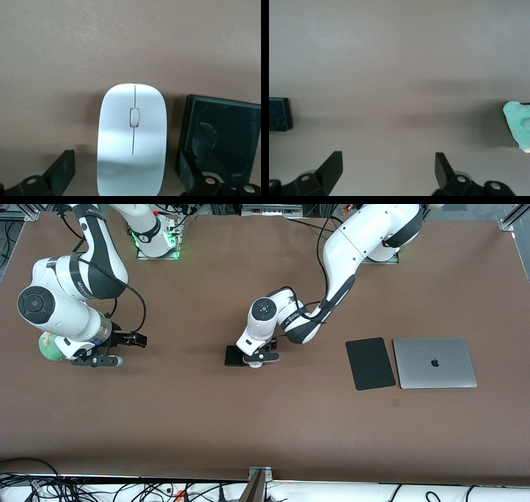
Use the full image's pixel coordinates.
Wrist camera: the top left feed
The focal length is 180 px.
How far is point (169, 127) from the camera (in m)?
0.174
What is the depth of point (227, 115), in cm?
15.9
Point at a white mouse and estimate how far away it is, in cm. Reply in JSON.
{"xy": [132, 138], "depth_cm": 15.0}
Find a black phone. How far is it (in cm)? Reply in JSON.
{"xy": [223, 136], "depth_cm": 16.0}
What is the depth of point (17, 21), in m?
0.149
